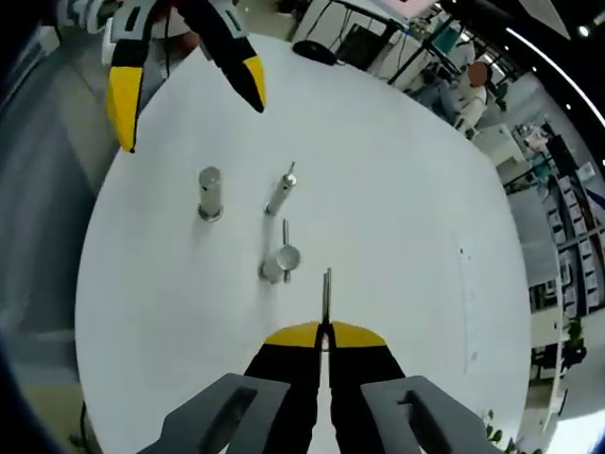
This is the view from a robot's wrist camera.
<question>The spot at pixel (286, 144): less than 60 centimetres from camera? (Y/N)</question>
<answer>Y</answer>
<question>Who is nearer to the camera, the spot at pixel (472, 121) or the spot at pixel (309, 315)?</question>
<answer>The spot at pixel (309, 315)</answer>
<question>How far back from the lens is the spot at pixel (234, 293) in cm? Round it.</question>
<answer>Approximately 20 centimetres</answer>
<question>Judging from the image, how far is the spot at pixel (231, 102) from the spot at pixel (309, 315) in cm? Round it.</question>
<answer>Approximately 30 centimetres</answer>
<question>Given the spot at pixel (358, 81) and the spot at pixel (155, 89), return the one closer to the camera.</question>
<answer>The spot at pixel (155, 89)</answer>
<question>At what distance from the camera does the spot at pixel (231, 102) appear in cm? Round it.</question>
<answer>Approximately 29 centimetres</answer>
